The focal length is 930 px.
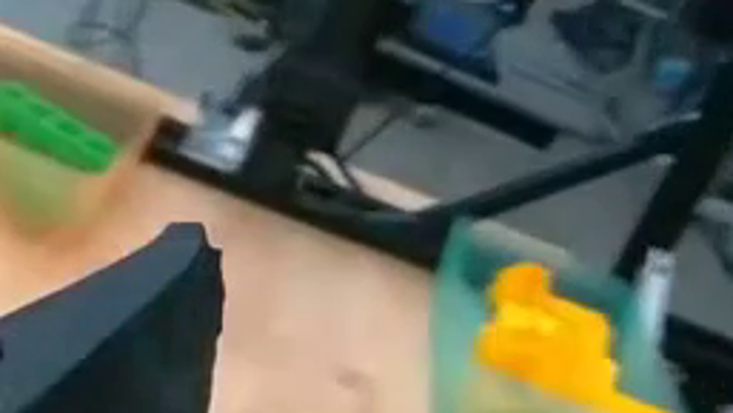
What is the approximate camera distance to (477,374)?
2.181ft

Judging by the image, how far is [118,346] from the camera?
8.1 centimetres

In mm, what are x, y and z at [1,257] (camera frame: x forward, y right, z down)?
(654, -250, 34)

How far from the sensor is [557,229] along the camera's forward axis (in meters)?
0.95

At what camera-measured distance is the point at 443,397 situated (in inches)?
27.27

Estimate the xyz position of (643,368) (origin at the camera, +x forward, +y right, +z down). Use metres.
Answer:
(0.780, 0.234, 0.136)

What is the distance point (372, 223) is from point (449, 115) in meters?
0.52

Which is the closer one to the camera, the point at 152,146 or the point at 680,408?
the point at 680,408

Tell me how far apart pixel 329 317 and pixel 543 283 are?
21.5 centimetres

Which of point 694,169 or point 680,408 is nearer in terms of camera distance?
point 680,408

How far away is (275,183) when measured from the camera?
885mm

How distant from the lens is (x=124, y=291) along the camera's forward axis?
9.1 cm

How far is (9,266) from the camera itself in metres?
0.65

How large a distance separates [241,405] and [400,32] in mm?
866

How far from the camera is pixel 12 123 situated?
0.75m

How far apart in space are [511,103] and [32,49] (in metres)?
0.72

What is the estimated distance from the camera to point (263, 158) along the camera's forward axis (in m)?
0.89

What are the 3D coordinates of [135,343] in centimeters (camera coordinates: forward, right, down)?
(8.4, -2.0, 1.2)

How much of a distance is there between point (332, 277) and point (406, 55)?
0.61 meters

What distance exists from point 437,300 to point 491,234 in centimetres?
9.6
